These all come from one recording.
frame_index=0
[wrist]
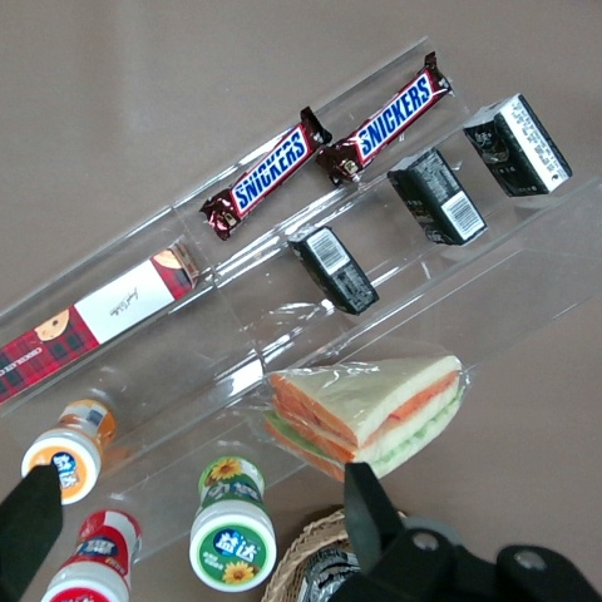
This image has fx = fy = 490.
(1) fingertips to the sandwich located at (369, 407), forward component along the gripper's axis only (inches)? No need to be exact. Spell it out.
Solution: Five inches.
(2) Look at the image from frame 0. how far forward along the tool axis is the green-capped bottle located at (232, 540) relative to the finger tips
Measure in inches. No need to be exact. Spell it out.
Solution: Five inches.
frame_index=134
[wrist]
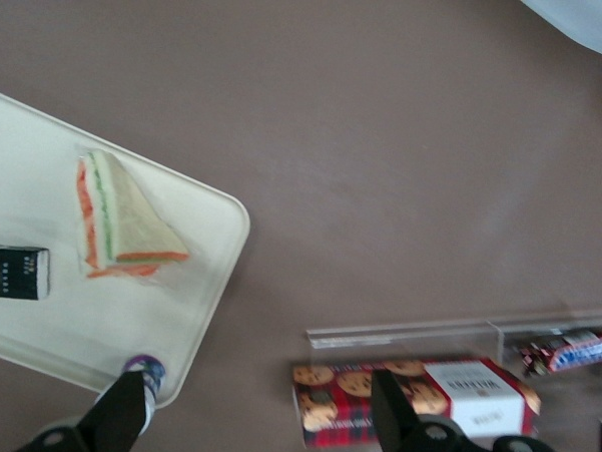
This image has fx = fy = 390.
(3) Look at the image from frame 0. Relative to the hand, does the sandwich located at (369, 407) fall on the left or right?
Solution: Right.
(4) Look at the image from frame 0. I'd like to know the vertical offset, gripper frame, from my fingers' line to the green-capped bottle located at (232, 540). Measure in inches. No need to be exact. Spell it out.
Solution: Down: five inches.
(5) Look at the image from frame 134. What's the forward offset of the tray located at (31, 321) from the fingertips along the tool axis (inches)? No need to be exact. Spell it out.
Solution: Eleven inches.
